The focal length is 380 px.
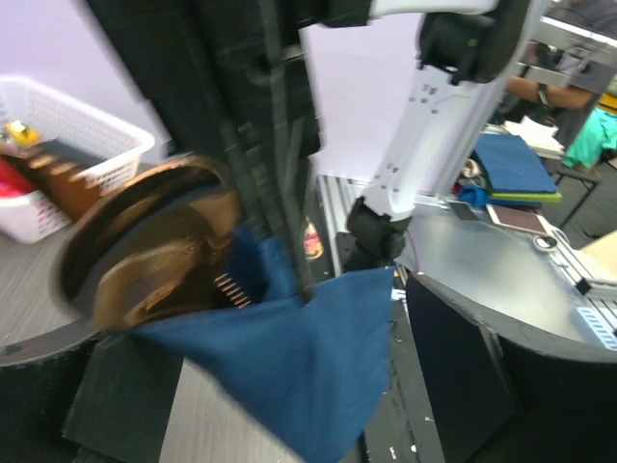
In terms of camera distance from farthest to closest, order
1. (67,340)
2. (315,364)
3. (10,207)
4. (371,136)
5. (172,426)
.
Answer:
(371,136) → (10,207) → (172,426) → (315,364) → (67,340)

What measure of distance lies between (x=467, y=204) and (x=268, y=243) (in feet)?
2.915

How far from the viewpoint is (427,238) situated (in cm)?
77.2

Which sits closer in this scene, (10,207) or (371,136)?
(10,207)

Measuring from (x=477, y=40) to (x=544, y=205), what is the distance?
29.75 inches

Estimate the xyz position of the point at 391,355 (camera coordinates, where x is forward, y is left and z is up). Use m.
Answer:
(0.520, -0.114, -0.168)

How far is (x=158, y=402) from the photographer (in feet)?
0.362

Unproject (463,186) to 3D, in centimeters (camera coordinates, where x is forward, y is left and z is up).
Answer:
(93.0, -37.9, 11.6)

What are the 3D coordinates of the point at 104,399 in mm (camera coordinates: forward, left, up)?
(81, 44, -36)

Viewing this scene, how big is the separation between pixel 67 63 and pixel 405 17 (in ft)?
2.031

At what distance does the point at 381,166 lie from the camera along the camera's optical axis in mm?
519

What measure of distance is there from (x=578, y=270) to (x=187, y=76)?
3.026 feet

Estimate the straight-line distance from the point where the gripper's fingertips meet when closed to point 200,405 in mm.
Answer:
340

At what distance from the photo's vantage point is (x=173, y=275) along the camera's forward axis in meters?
0.086

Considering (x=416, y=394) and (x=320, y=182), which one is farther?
(x=320, y=182)

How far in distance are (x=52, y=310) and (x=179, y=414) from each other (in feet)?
0.700

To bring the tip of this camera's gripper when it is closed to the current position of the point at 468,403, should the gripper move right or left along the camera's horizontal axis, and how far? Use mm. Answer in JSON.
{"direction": "right", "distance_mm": 43}

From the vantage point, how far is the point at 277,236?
130 millimetres

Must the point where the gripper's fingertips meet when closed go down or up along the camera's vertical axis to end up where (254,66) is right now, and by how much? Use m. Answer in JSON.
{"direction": "up", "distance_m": 0.074}

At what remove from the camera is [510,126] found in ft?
4.413

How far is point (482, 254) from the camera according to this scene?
30.42 inches

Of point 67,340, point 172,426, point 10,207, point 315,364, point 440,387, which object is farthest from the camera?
point 10,207

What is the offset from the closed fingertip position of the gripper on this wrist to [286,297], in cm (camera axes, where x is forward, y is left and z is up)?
(-2.4, 0.4, -0.3)

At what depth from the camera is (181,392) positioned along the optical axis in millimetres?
423

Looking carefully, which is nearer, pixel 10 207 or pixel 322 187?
pixel 10 207

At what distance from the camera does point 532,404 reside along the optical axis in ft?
0.222

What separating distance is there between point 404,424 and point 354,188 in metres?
0.530
